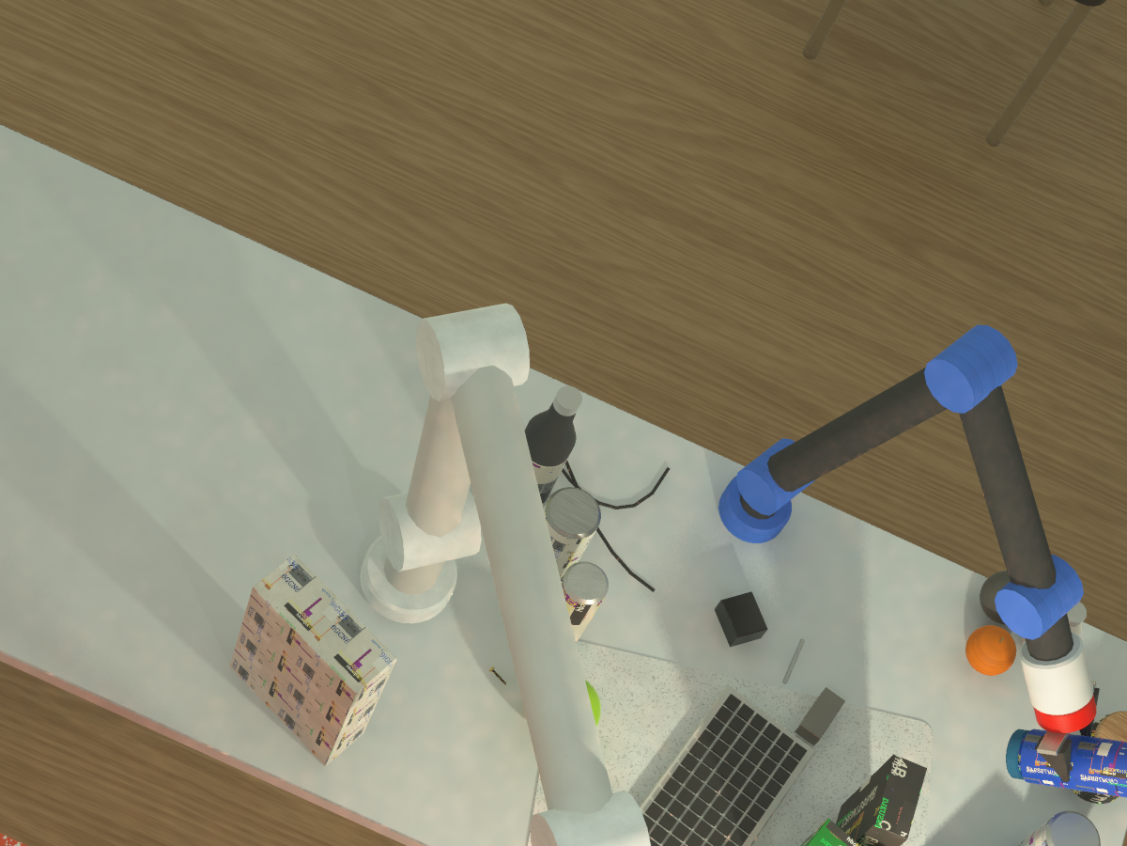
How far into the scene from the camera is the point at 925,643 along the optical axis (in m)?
2.93

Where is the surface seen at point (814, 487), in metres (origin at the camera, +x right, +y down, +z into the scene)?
(0.425, 0.109, 4.044)

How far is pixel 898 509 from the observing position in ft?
13.33

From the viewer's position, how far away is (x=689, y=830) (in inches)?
107.19

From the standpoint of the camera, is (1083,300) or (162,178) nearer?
(162,178)

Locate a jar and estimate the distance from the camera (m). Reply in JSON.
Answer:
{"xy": [1086, 765], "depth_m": 2.679}

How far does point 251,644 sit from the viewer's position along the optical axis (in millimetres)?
2614

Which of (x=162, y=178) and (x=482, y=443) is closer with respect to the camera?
(x=482, y=443)

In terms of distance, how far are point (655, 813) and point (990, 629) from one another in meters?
0.49

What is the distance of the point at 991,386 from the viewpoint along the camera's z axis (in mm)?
2455

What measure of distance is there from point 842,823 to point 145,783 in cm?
123.1

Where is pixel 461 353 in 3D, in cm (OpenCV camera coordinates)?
(-10.1, -6.8, 237.1)

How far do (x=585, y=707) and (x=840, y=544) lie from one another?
736mm

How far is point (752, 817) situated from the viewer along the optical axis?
2748 mm

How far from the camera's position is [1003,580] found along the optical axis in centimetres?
292.2

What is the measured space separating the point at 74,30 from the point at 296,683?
189.4 cm

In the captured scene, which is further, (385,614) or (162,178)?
(162,178)

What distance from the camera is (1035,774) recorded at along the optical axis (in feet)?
8.92
